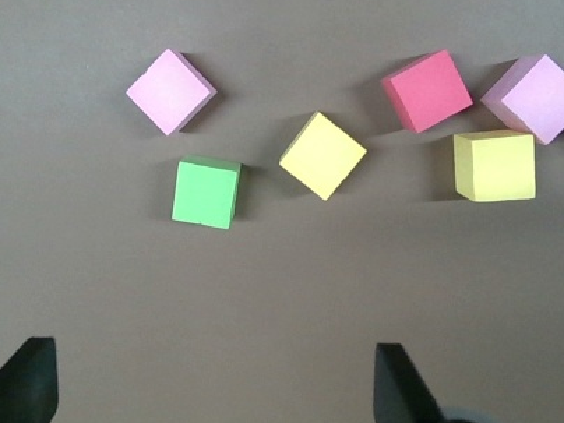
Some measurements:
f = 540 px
One person says the pink block near (169, 91) is left of the yellow block near (321, 157) in the camera view; another says right. Which word did the mistaken person use: left or right? Return JSON.
Answer: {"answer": "right"}
Project the centers of the pink block near (169, 91) and the yellow block near (321, 157) onto the image's horizontal axis. Which end of the resulting interval, right or left, comes from the yellow block near (321, 157)? Return JSON.
Answer: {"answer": "right"}
Suppose the photo is turned upside down. Does the yellow block near (321, 157) end up nearer the top than the pink block near (169, 91)? Return JSON.
Answer: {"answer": "yes"}
